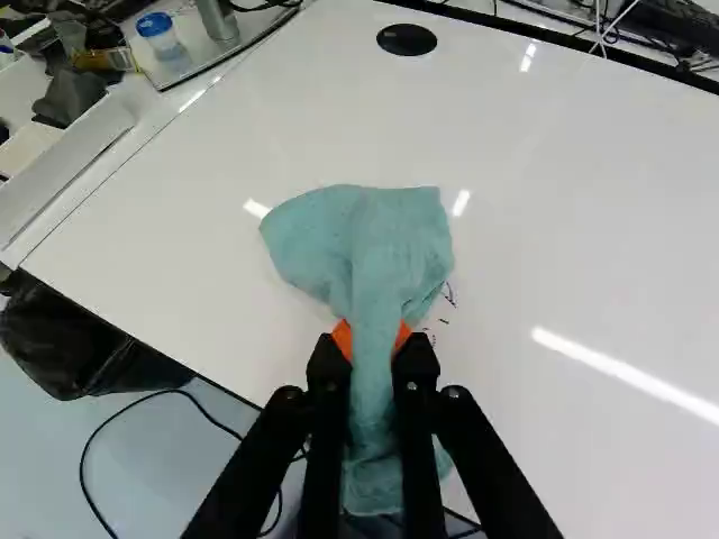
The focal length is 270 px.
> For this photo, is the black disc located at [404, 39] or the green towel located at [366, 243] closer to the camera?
the green towel
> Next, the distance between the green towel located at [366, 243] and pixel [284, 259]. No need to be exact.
7 cm
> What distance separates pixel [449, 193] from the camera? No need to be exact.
27 cm
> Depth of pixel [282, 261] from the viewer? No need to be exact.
20 cm
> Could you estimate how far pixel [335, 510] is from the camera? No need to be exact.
8 cm
